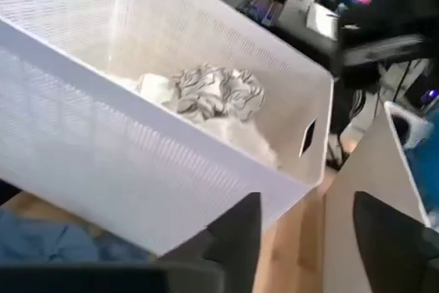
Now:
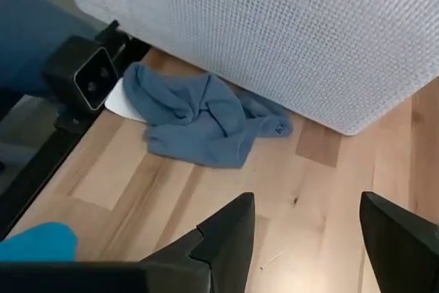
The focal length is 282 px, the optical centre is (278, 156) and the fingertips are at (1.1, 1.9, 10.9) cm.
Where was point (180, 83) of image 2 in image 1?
[36, 231]
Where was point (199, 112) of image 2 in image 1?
[51, 258]
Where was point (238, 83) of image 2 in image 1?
[105, 227]
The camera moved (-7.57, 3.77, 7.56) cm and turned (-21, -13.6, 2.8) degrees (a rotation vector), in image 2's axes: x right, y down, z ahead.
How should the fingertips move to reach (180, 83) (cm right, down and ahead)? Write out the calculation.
Same point in image 1: (36, 231)
Lens distortion: small
With the camera's turn undone = (36, 231) rotated by (21, 13.6, -2.8) degrees = (140, 131)
Shift in y = 131 - 83 = 48 px
Pixels from centre = 131 - 156 = -25 px
Depth = (focal length * move down - pixels from centre * move ahead) / shift = (282 * 3.77 - (-25) * 7.56) / 48 = (1063.14 - (-189)) / 48 = 1252.14 / 48 = 26.1 cm
Right of the camera = (x - centre x) * depth / focal length = (180 - 278) * 26.1 / 282 = -9.1 cm
Down from the camera = (y - centre y) * depth / focal length = (83 - 156) * 26.1 / 282 = -6.8 cm
From the fingertips = (right, down, depth) - fingertips = (-9.1, -6.8, 26.1) - (1.1, 1.9, 10.9) = (-10.2, -8.7, 15.2) cm
Between the fingers? no
